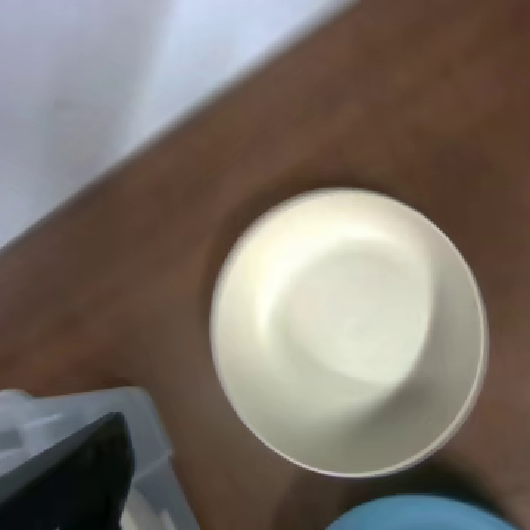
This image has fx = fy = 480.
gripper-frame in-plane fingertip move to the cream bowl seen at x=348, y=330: Right by 10 mm and down by 138 mm.
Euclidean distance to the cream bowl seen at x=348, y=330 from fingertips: 291 mm.
